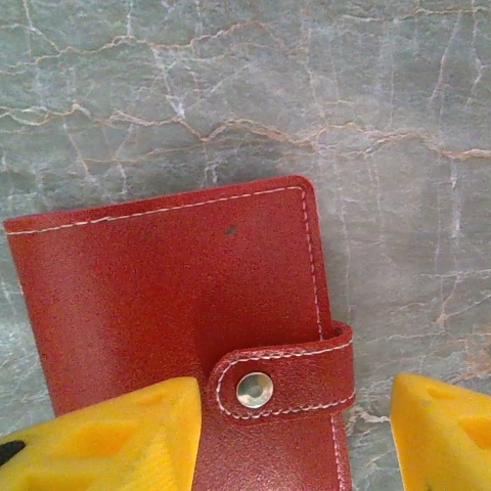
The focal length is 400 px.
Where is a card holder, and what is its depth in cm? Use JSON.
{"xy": [166, 297], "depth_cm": 9.9}
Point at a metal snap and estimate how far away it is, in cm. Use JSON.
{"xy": [255, 389], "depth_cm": 10.4}
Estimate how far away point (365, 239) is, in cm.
12.2
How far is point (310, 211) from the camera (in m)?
0.103
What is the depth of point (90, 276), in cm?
9.3
